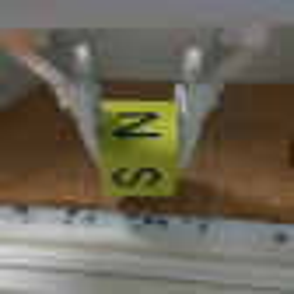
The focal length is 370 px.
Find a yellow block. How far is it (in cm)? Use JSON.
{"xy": [138, 148], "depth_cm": 16.8}
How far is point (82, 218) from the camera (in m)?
0.195
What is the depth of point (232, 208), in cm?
18.8
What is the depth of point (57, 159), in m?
0.245
